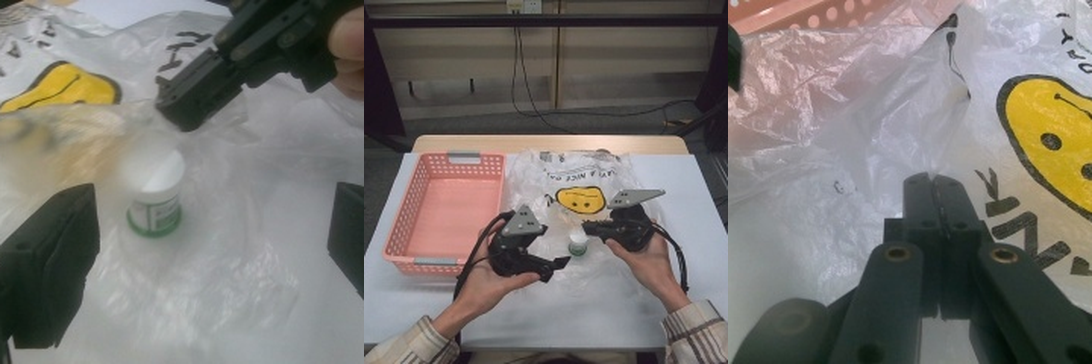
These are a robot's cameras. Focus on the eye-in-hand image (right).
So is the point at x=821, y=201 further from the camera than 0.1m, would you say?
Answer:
yep
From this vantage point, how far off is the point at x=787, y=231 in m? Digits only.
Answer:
0.208
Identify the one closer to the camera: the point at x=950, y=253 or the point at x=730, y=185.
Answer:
point at x=950, y=253
